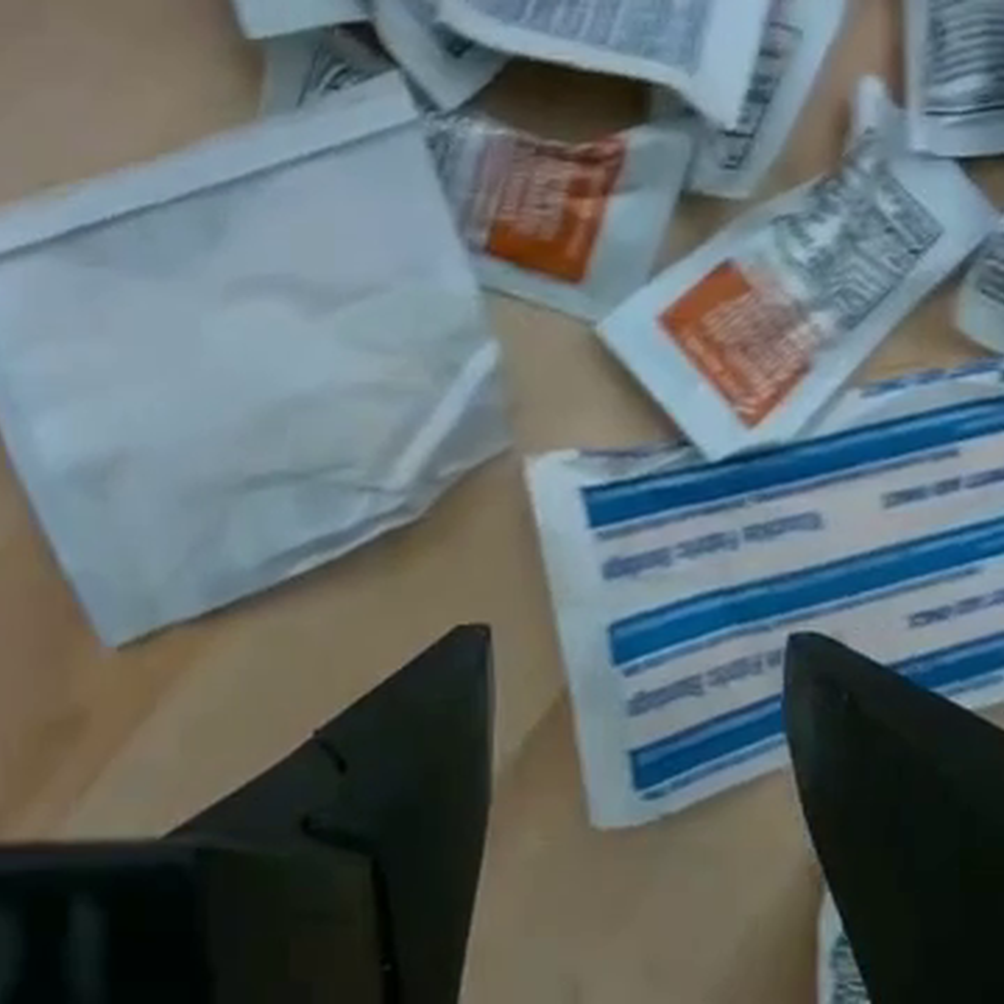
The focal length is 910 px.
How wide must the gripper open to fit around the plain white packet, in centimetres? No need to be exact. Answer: 7
